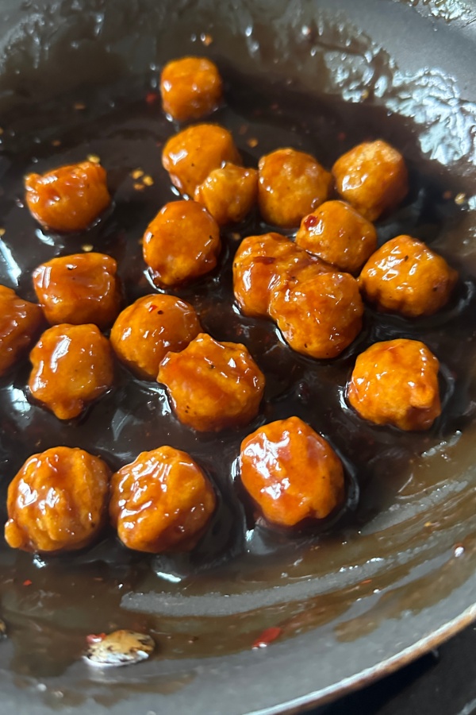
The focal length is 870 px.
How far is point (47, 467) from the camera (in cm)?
26.2
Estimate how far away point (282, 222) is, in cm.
31.3
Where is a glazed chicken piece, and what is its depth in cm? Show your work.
Location: (291, 473)
Opposite edges: (255, 431), (328, 515)
Size in the image = sqrt((328 - 255)**2 + (515 - 431)**2) = 111 px
True size ~ 3.3 cm
Distance = focal length * true size / size in the image = 870 * 3.3 / 111 = 25.9 cm
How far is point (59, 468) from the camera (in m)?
0.263
